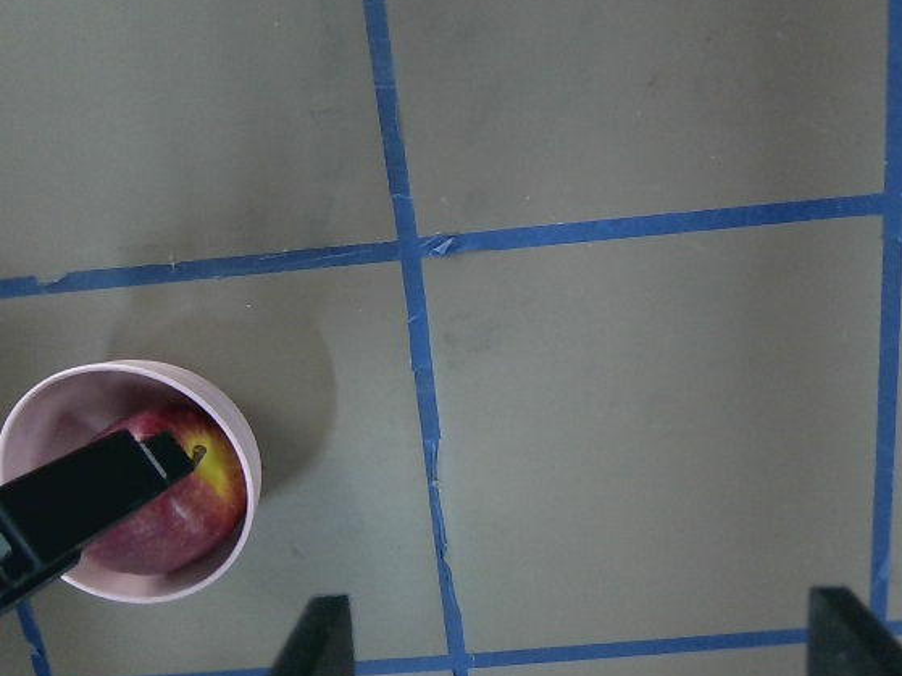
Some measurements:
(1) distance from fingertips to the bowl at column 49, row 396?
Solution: 296 mm
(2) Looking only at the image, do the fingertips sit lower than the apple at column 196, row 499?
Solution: yes
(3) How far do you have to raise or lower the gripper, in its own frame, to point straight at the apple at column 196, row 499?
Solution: 31 mm down
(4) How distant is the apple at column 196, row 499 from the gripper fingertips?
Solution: 233 mm
